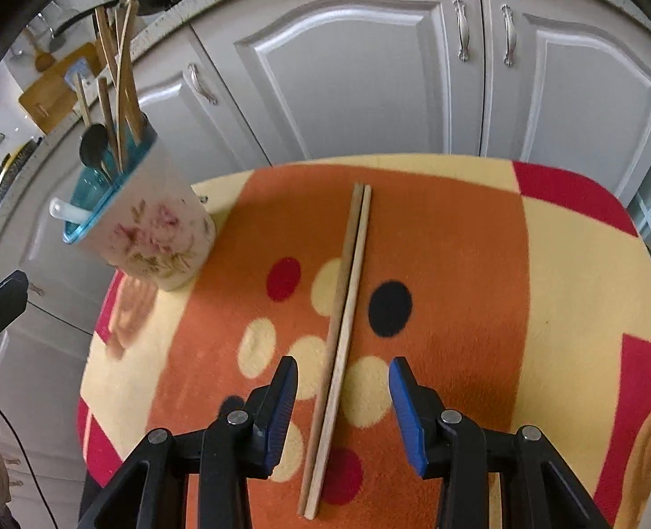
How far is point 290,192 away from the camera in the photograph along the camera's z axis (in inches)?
9.75

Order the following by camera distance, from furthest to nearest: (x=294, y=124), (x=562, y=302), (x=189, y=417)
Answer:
(x=294, y=124)
(x=189, y=417)
(x=562, y=302)

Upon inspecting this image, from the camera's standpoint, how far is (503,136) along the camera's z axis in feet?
1.268

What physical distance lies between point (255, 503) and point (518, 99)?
596 mm

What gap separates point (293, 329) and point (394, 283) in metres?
0.072

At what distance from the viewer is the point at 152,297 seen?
0.800 ft

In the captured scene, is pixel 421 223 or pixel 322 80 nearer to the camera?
pixel 421 223

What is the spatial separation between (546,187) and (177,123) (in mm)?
661

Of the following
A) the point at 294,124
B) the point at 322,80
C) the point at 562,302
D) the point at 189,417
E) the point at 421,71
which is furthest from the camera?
the point at 294,124

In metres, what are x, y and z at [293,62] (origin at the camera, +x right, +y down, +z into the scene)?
(-0.057, -0.338, 0.366)

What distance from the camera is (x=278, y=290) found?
196 mm

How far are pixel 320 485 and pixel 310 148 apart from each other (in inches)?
21.84

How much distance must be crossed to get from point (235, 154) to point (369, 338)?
566 mm

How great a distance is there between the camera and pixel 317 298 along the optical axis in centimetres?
18.2

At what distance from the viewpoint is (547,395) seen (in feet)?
0.344

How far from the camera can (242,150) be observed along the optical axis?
0.562 metres

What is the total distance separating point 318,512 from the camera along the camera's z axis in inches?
4.32

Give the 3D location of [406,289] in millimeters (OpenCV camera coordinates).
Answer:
(51, 15, 166)

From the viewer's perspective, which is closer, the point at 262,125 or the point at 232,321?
the point at 232,321

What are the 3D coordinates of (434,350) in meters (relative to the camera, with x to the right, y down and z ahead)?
(0.062, 0.048, 0.142)

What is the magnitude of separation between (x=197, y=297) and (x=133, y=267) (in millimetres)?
64

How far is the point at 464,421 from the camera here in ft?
0.220

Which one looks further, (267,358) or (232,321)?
(232,321)
